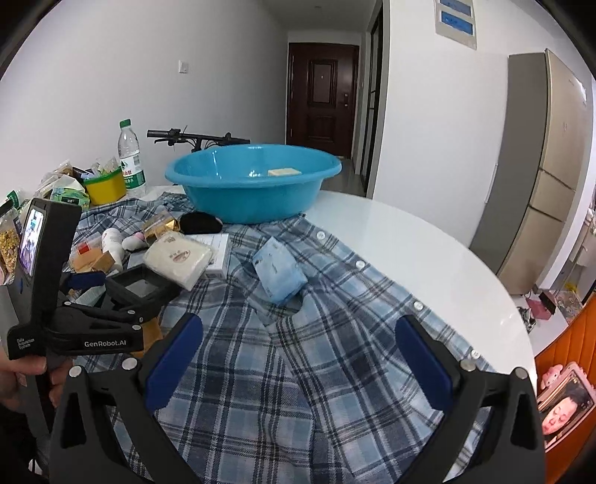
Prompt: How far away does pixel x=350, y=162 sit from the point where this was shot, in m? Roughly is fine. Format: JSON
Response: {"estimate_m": 3.78}

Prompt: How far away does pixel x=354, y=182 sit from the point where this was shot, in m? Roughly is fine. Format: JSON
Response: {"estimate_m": 2.90}

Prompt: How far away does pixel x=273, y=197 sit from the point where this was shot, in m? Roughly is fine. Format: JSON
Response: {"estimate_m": 0.34}

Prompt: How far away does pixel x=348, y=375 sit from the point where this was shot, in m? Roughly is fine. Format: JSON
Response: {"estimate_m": 0.18}

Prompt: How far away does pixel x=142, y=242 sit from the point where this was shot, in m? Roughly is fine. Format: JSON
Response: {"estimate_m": 0.29}

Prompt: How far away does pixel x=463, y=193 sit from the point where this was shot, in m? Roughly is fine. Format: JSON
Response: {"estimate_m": 1.35}

